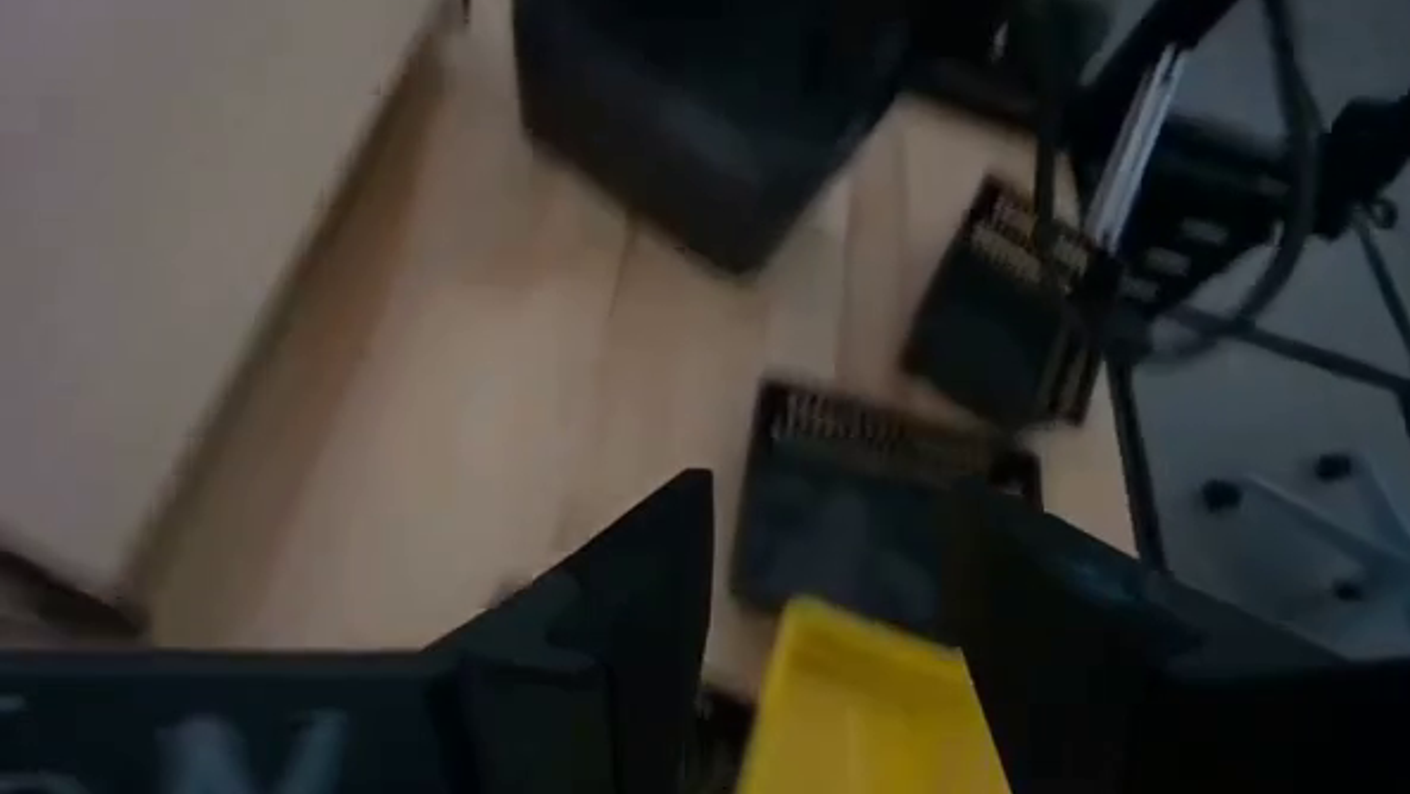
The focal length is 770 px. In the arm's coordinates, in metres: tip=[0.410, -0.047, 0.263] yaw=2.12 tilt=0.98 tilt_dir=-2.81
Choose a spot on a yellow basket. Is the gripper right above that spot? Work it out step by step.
Yellow basket: at (869, 731)
Spot straight below the gripper: (599, 765)
Gap right in the picture: about 0.123 m
Gap up in the picture: about 0.019 m
Picture right, in the arm's axes = (cos(yaw), sin(yaw)) = (cos(2.12), sin(2.12)) = (-0.522, 0.853)
Picture up, in the arm's axes = (-sin(yaw), cos(yaw)) = (-0.853, -0.522)
Move = gap right * picture right + gap up * picture up = 0.123 * (-0.522, 0.853) + 0.019 * (-0.853, -0.522) = (-0.080, 0.095) m
New position = tip + move = (0.410, -0.047) + (-0.080, 0.095) = (0.330, 0.048) m
Length of the move = sqrt((-0.080)^2 + 0.095^2) = 0.124 m
Lined up (within 0.02 m)? 0.124 >= 0.02, so no
